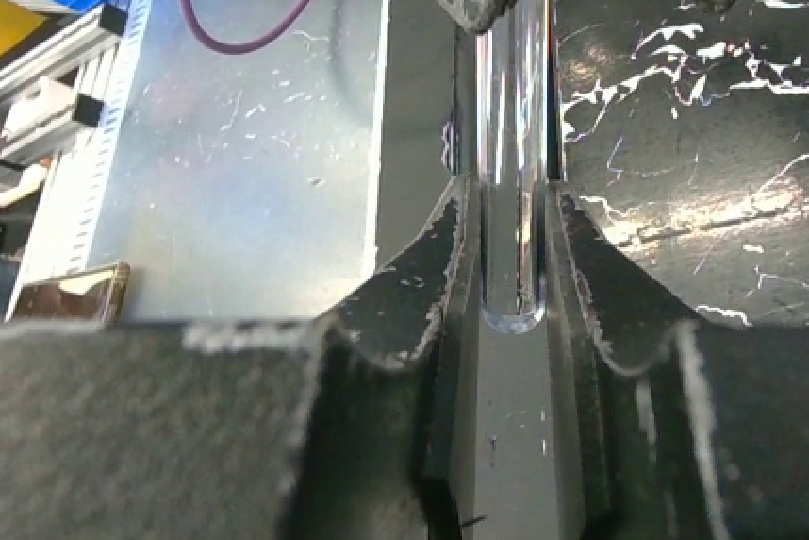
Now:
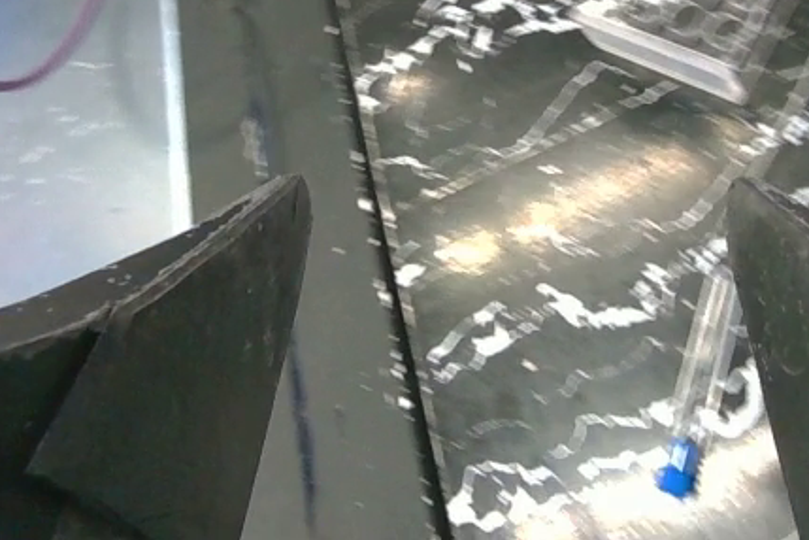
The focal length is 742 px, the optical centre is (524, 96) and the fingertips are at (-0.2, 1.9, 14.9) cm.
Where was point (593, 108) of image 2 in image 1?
out of view
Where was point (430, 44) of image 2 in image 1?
[637, 80]
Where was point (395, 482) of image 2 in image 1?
[535, 526]
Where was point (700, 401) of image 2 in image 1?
out of view
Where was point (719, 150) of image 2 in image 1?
out of view
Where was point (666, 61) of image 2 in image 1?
out of view
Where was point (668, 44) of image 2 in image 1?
out of view
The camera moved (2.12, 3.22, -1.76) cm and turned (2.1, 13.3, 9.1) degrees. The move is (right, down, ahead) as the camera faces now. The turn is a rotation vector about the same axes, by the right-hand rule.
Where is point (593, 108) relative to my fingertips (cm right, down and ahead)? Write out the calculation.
Match in image 1: out of view, so can't triangulate
Depth ≈ 34.4 cm
Right of the camera = (x - centre x) * depth / focal length = (593 - 524) * 34.4 / 742 = 3.2 cm
Down from the camera = (y - centre y) * depth / focal length = (108 - 96) * 34.4 / 742 = 0.6 cm
Offset = (right, down, depth) - fingertips = (3.2, 0.6, 34.4) - (-0.2, 1.9, 14.9) = (3.4, -1.3, 19.5) cm
Would closing now pinch that exact spot? no
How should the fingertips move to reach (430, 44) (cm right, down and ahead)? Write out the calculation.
Match in image 1: (637, 80)
Lens distortion: small
Without the rotation = (637, 80) rotated by (-2.1, -13.3, -9.1) degrees = (463, 103)
Shift in y = 103 - 44 = 59 px
Pixels from centre = 103 - 96 = 7 px
Depth = (focal length * move down - pixels from centre * move ahead) / shift = (742 * 3.22 - 7 * (-1.76)) / 59 = (2389.24 - (-12.32)) / 59 = 2401.56 / 59 = 40.7 cm
Right of the camera = (x - centre x) * depth / focal length = (430 - 524) * 40.7 / 742 = -5.2 cm
Down from the camera = (y - centre y) * depth / focal length = (44 - 96) * 40.7 / 742 = -2.9 cm
Offset = (right, down, depth) - fingertips = (-5.2, -2.9, 40.7) - (-0.2, 1.9, 14.9) = (-5.0, -4.8, 25.8) cm
Would closing now pinch that exact spot? no
